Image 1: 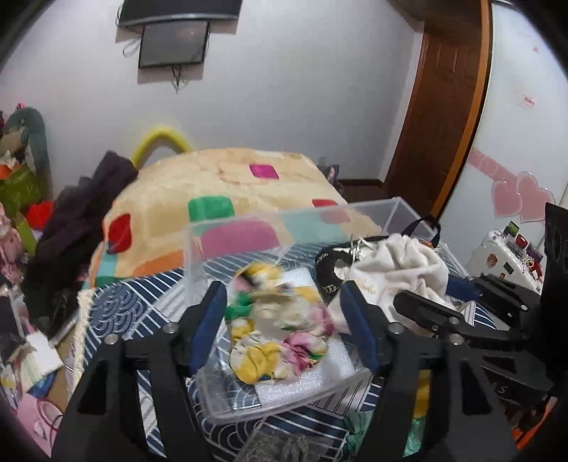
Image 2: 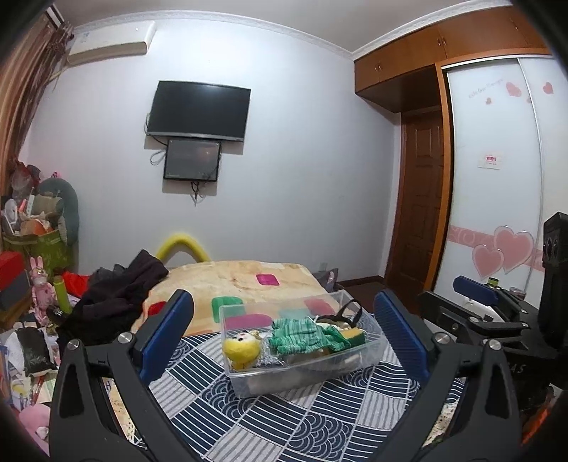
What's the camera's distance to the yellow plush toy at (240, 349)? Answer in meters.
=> 0.243 meters.
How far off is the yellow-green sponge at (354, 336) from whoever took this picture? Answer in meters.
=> 0.299 meters.
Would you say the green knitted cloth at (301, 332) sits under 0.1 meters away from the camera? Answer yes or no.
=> No.
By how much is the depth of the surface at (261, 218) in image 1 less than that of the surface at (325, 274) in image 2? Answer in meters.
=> 1.637 meters.
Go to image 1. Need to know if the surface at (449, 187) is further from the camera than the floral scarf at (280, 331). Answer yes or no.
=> Yes.
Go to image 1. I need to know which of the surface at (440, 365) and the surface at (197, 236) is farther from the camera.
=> The surface at (197, 236).
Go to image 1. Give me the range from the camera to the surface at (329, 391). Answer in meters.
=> 0.097 meters.
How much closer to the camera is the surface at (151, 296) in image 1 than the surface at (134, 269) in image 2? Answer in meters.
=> 0.578 meters.
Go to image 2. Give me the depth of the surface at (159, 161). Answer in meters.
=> 1.330 meters.
